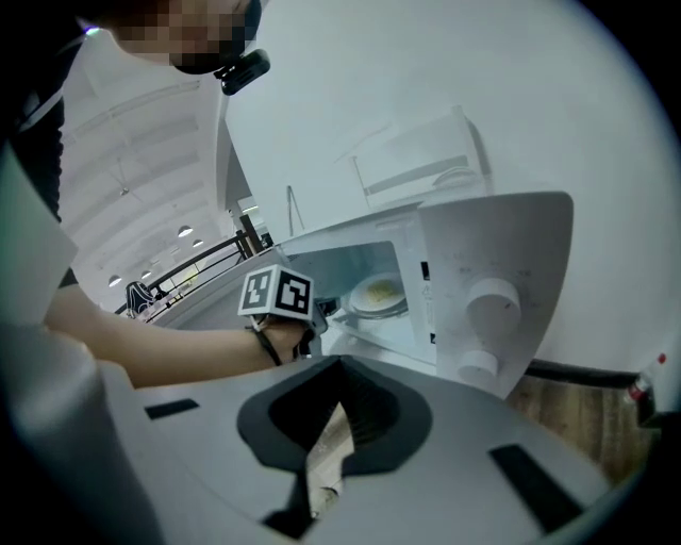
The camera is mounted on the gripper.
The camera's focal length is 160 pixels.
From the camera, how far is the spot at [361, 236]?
About 175 millimeters.
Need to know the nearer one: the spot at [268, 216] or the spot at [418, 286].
The spot at [418, 286].
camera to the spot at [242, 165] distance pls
About 1146 millimeters.
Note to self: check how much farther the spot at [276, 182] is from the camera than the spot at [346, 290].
About 416 millimeters.
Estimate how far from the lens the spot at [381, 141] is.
About 361 millimeters.
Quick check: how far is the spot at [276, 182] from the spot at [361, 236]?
About 993 millimeters.
